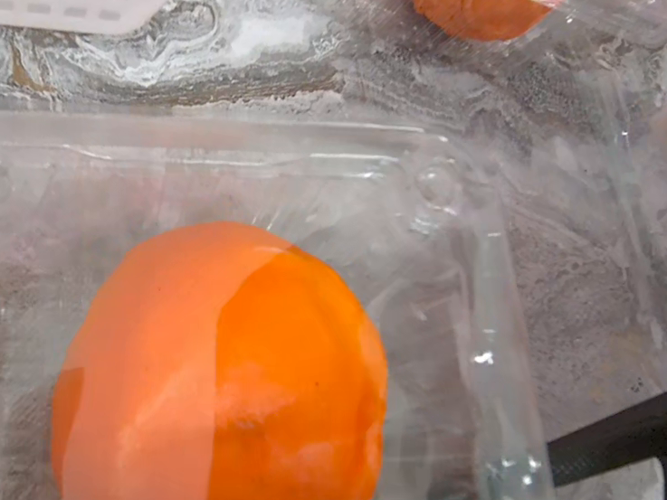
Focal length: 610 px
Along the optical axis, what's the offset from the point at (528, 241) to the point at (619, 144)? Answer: About 45 millimetres further away.
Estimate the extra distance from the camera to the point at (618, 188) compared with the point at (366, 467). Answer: About 175 millimetres.
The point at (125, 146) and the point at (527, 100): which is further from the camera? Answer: That's the point at (527, 100).
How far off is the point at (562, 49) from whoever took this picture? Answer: I'd say 313 millimetres.
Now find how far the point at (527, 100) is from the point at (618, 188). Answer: Best guess: 53 millimetres.
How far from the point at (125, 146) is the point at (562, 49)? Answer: I'd say 211 millimetres.
